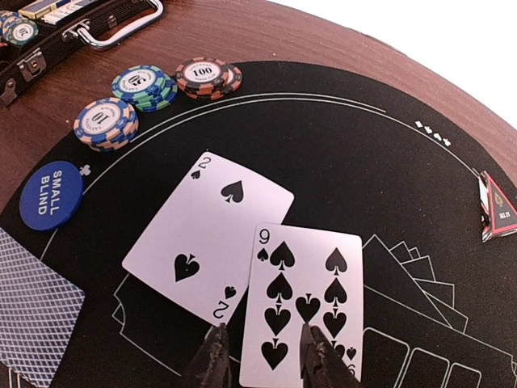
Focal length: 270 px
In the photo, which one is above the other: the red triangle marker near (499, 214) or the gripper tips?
the red triangle marker near (499, 214)
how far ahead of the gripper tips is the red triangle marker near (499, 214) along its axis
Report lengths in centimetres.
8.3 centimetres
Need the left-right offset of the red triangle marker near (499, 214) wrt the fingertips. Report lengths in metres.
0.192 metres to the right
